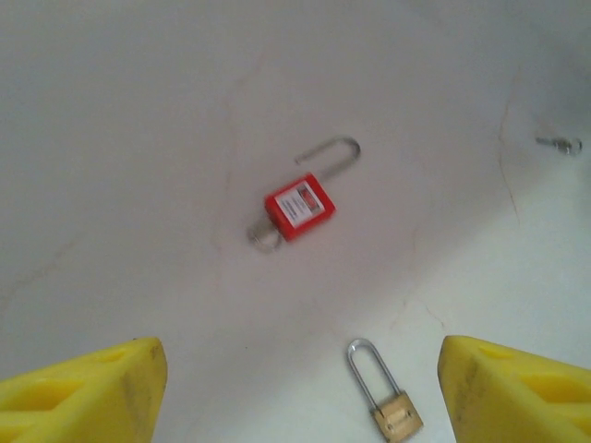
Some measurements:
Prompt: Across the image, toward the white label, which way does the padlock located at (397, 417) need to go? Left or right?
1) right
2) left
Response: 2

Prompt: Is the white label narrow enough to fit between gripper fingers opened all the way to 49 mm?
1) Yes
2) No
Response: 1

Prompt: The padlock is the goal: which vertical direction on screen gets the white label there?
1) up
2) down
Response: 2

